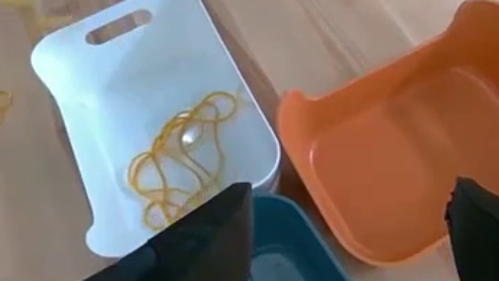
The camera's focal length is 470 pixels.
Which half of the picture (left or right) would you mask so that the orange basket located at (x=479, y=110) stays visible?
left
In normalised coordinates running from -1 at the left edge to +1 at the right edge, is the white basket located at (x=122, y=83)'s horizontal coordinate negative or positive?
negative
